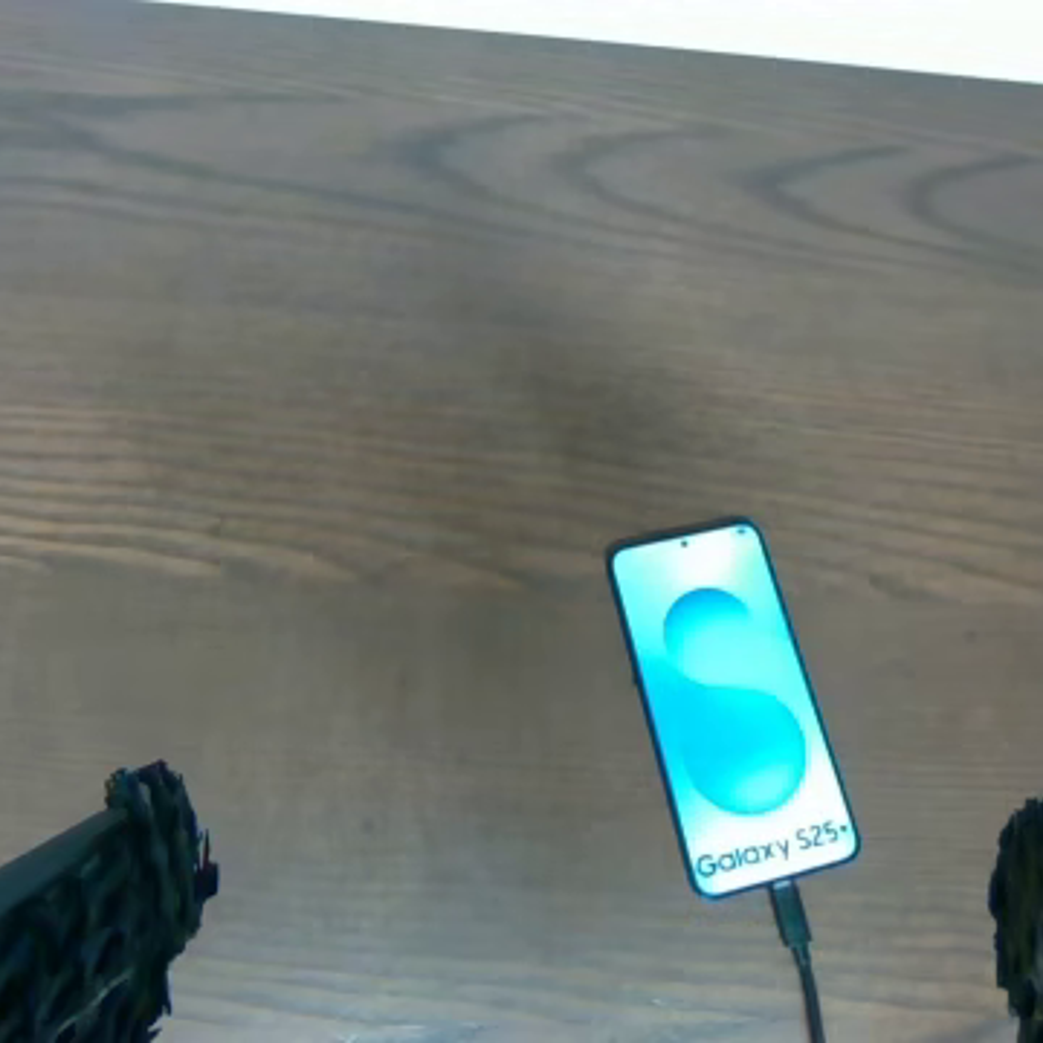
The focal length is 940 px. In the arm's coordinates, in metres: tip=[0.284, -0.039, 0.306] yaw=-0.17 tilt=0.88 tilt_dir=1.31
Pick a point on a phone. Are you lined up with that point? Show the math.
Phone: pixel (717, 662)
Where the gripper would land if lowered straight down: (503, 917)
Gap right in the image ≈ 0.091 m
Gap up in the image ≈ 0.108 m
Image right, in the arm's axes = (cos(yaw), sin(yaw)) = (cos(-0.17), sin(-0.17)) = (0.986, -0.169)
Image up, in the arm's axes = (-sin(yaw), cos(yaw)) = (0.169, 0.986)
Move = gap right · image right + gap up · image up = 0.091 · (0.986, -0.169) + 0.108 · (0.169, 0.986) = (0.108, 0.091) m
New position = tip + move = (0.284, -0.039) + (0.108, 0.091) = (0.392, 0.052) m
Length of the move = √(0.108² + 0.091²) = 0.141 m
Lined up (within 0.02 m)? 0.141 ≥ 0.02, so no
